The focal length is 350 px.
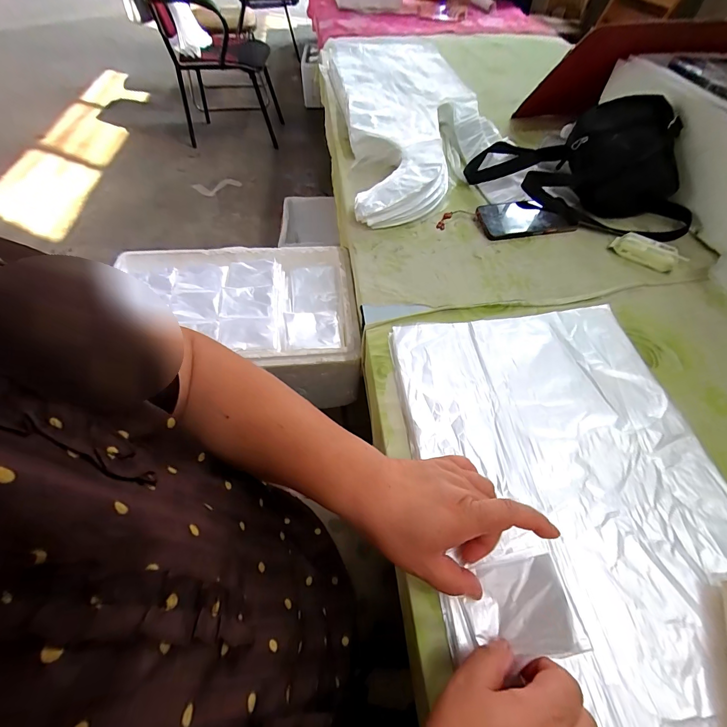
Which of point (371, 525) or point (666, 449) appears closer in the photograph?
point (371, 525)

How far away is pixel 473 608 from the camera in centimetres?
29.0

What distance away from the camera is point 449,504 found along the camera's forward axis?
10.92 inches

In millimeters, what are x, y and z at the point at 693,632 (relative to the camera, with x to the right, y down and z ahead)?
(270, 220, 284)

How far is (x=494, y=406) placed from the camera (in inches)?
15.82

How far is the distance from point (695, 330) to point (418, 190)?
0.452 meters

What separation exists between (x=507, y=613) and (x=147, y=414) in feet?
1.036

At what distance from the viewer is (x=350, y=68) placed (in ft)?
3.261

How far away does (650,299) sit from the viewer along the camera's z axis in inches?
19.48

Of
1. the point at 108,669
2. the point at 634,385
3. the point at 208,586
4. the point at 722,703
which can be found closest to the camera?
the point at 108,669

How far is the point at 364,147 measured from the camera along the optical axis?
722 mm

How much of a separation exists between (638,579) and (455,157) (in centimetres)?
77.0

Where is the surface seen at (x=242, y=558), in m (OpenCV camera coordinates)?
(-0.089, 0.143, 0.255)

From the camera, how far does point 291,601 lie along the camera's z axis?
11.23 inches

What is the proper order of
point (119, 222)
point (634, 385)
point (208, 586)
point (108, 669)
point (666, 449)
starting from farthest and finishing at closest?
point (119, 222) → point (634, 385) → point (666, 449) → point (208, 586) → point (108, 669)

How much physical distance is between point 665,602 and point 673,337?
324 mm

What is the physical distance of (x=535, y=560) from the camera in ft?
0.954

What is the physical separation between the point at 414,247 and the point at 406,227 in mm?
58

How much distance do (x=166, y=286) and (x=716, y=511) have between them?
773 mm

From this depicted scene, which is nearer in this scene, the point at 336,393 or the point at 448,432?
the point at 448,432

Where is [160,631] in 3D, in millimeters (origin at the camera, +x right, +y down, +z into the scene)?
(-98, 129, 167)

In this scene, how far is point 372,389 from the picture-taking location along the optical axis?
1.389 feet

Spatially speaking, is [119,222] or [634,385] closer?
[634,385]
